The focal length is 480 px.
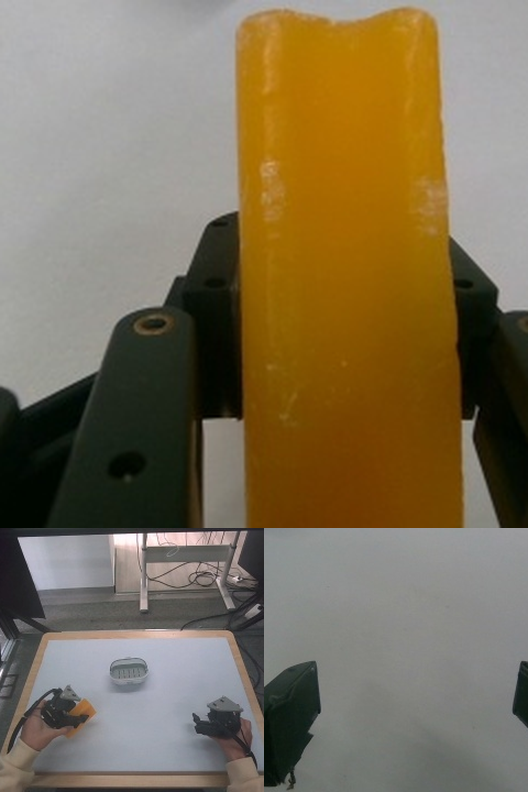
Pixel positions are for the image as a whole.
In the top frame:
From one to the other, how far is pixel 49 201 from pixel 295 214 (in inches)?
5.56

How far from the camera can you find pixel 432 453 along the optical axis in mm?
74

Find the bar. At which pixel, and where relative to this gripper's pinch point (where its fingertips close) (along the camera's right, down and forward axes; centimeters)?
(346, 287), offset (0.3, 0.8, -3.2)

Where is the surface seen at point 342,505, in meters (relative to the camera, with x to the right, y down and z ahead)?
(0.012, 0.037, 0.073)

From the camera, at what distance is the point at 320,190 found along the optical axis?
0.253ft

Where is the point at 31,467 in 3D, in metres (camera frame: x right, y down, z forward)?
(-0.031, 0.027, 0.065)

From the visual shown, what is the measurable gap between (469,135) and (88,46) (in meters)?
0.160

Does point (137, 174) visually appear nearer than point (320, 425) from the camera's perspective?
No

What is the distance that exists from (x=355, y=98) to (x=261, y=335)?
4.2cm

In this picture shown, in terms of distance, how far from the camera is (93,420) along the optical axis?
0.058m

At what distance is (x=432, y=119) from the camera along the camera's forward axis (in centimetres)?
7.9

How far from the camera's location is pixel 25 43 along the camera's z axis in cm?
20.5

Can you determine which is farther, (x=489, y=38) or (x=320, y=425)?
(x=489, y=38)

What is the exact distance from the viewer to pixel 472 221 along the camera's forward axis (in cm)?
17.5

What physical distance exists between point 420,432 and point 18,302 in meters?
0.154

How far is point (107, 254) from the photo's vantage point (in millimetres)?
180

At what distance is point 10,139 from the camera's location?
194 millimetres

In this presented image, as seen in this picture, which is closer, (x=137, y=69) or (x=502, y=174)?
(x=502, y=174)
